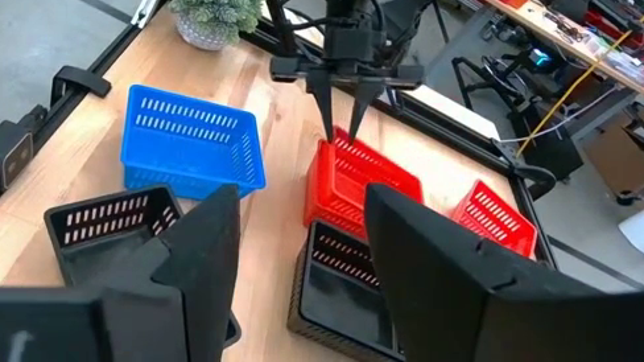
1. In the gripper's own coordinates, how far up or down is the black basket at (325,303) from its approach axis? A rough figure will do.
Estimate: 281 millimetres down.
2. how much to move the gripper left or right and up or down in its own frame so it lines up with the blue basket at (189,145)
Go 102 millimetres to the left and 149 millimetres down.
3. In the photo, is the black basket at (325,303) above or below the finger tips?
In the photo, the black basket at (325,303) is below the finger tips.
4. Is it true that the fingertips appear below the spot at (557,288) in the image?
No.
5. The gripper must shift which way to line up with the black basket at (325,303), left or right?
My answer: right.
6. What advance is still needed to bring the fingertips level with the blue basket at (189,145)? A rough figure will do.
About 385 millimetres.
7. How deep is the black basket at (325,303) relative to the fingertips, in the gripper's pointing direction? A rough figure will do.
About 268 millimetres along the axis.
